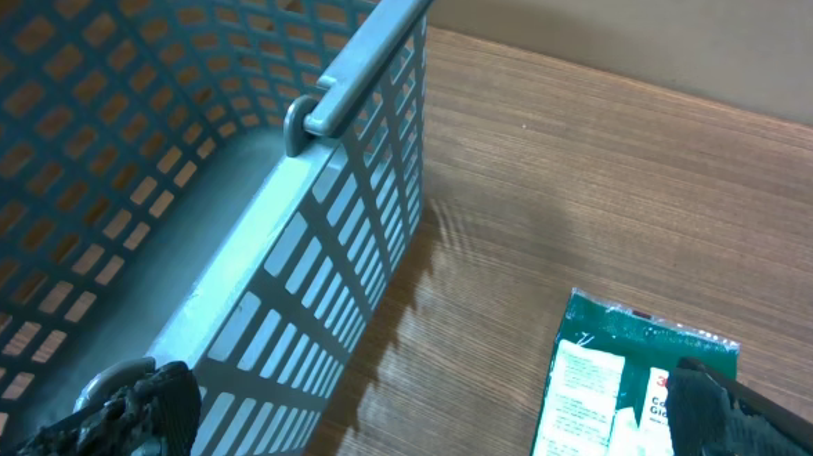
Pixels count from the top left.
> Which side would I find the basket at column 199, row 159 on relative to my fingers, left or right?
Left.
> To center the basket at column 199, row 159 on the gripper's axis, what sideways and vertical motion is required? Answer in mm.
Left: 240 mm; down: 65 mm.
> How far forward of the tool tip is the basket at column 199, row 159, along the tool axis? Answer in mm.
About 367 mm.
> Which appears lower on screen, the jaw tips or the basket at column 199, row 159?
The jaw tips.
